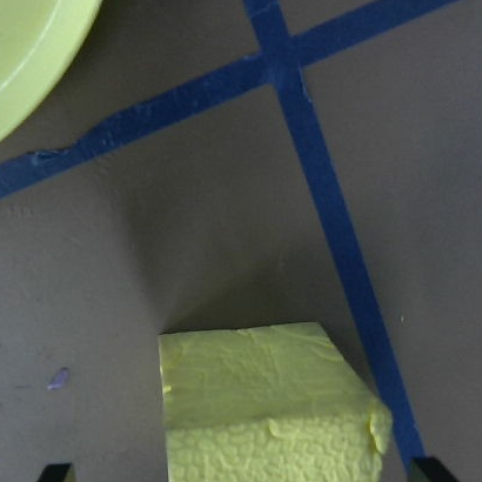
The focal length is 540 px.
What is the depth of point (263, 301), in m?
0.193
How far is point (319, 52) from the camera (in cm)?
17.1
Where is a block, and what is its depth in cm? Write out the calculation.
Position in the image: (279, 434)
Edge pixels: (168, 449), (389, 433)
Apparent span = √((389 − 168)² + (449 − 433)²) = 222 px
Actual span ≈ 5.7 cm
Depth = focal length × actual span / apparent span = 540 × 5.7 / 222 = 13.9 cm
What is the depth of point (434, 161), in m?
0.185
